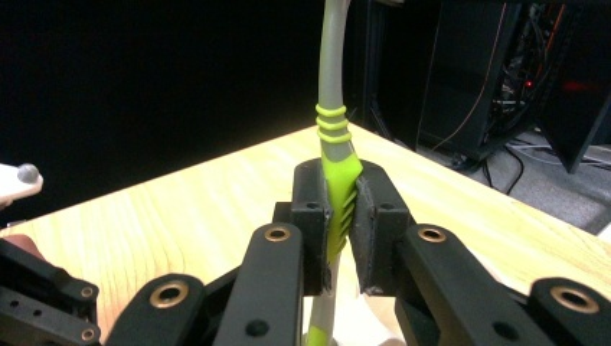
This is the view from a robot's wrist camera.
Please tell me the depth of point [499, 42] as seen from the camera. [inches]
roughly 47.7 in
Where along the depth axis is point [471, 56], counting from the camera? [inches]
roughly 50.3 in
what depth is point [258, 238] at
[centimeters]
roughly 6.9 cm
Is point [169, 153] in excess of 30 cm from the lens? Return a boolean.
true
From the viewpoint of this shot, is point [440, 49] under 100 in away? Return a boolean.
true
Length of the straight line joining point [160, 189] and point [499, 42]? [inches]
roughly 53.1 in
